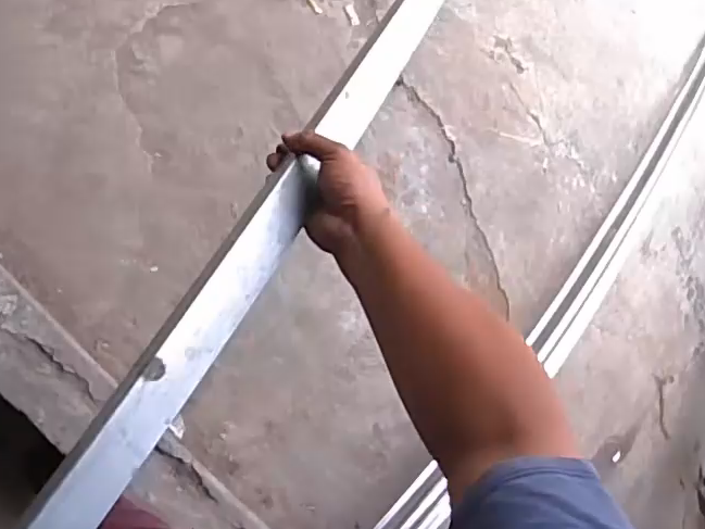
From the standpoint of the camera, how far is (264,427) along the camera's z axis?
4.194ft

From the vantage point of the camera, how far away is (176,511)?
1.070 metres

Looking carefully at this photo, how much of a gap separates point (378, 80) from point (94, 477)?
519 mm

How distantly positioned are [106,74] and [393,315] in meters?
0.821

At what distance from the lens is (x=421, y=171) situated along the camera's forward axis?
1.486 metres

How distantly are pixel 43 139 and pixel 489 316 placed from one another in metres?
0.884

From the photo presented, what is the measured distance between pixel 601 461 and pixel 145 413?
1718 millimetres

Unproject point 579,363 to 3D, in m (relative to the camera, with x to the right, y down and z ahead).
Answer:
(0.653, 0.267, 1.803)

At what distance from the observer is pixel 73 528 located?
456 millimetres

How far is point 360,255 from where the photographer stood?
59.1 centimetres

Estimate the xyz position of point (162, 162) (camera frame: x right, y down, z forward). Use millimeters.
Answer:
(-339, -186, 1169)

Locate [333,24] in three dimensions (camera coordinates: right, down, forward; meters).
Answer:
(-0.023, -0.509, 1.368)

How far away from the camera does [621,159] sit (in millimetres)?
1941

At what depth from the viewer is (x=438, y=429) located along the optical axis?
494 mm

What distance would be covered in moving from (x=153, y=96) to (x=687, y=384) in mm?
2008

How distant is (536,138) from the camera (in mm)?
1717

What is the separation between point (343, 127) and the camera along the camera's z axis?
69.1 cm
